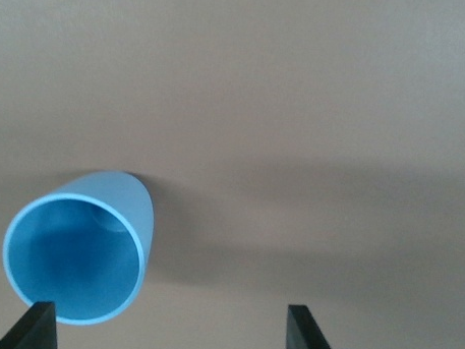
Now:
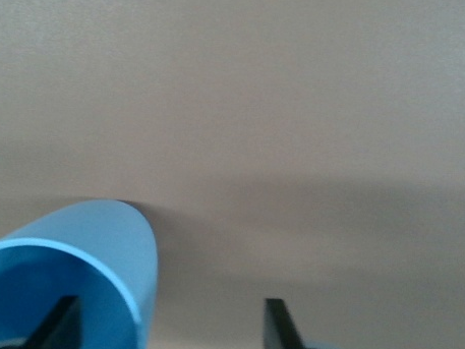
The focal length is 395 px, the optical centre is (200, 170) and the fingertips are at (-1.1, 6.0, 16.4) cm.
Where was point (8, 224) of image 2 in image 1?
[36, 190]
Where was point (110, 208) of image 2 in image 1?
[118, 177]
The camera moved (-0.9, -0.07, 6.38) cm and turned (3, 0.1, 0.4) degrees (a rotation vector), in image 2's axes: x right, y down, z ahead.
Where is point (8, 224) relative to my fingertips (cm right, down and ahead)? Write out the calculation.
Match in image 1: (36, 190)
Lens distortion: small
Without the rotation = (36, 190) rotated by (-3, -0.1, -0.4) degrees = (35, 212)
Parallax in x = 35 - 8 = 27 px
Pixels from centre = 35 - 200 = -165 px
Depth = (focal length × move right - pixels from centre × move ahead) / parallax = (395 × (-0.9) - (-165) × 6.38) / 27 = (-355.5 - (-1052.7)) / 27 = 697.2 / 27 = 25.8 cm
Right of the camera = (x - centre x) × depth / focal length = (8 - 200) × 25.8 / 395 = -12.5 cm
Down from the camera = (y - centre y) × depth / focal length = (224 - 170) × 25.8 / 395 = 3.5 cm
From the fingertips = (right, down, depth) - fingertips = (-12.5, 3.5, 25.8) - (-1.1, 6.0, 16.4) = (-11.4, -2.5, 9.4) cm
Would the fingertips close on that exact spot? no
